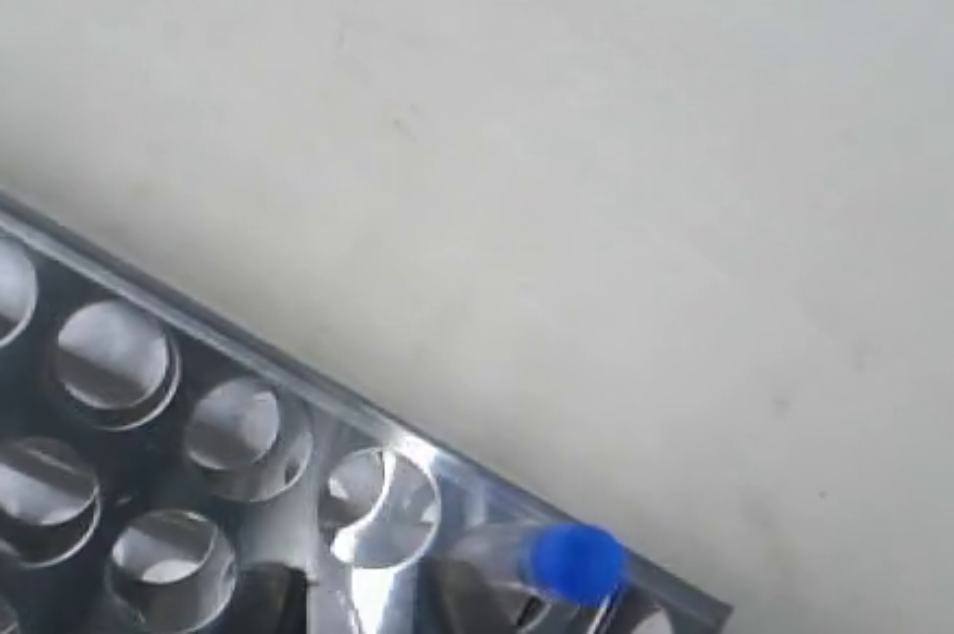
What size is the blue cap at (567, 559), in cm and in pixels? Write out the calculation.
True span ≈ 1.4 cm
Endpoints: (530, 547), (623, 578)
Span in pixels = √((623 − 530)² + (578 − 547)²) = 98 px
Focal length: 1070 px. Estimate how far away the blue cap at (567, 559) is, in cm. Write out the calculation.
Depth = focal length × true span / span in pixels = 1070 × 1.4 / 98 = 15.3 cm
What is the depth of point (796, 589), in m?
0.295
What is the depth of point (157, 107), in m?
0.252
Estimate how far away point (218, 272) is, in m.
0.259
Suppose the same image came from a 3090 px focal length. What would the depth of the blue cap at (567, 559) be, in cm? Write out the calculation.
Depth = focal length × true span / span in pixels = 3090 × 1.4 / 98 = 44.1 cm
